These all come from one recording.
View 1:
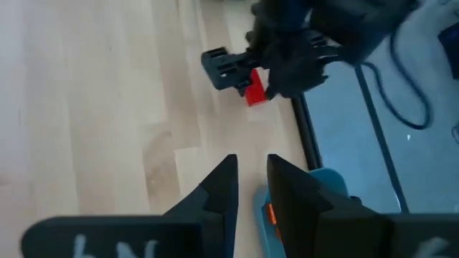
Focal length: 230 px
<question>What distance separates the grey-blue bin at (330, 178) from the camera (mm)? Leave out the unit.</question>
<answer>380</answer>
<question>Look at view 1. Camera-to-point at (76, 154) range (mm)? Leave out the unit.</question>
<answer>333</answer>
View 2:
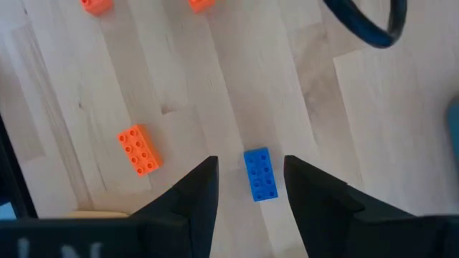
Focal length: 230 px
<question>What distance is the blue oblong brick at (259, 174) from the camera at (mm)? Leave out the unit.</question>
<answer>298</answer>
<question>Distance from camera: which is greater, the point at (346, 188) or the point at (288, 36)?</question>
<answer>point at (288, 36)</answer>
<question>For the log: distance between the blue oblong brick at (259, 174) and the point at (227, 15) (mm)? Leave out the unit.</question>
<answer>210</answer>
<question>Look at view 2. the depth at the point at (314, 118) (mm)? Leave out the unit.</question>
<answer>306</answer>
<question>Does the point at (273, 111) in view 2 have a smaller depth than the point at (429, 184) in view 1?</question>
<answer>yes</answer>
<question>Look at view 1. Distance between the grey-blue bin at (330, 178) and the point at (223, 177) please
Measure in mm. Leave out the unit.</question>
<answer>350</answer>
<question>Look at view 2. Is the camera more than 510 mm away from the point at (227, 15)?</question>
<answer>no</answer>
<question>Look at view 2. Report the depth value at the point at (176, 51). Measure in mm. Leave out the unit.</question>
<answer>310</answer>
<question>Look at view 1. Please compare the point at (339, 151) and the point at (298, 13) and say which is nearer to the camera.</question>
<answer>point at (298, 13)</answer>
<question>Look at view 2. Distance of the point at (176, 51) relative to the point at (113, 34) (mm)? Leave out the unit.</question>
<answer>90</answer>
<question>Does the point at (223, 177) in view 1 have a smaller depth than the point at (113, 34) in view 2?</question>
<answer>yes</answer>
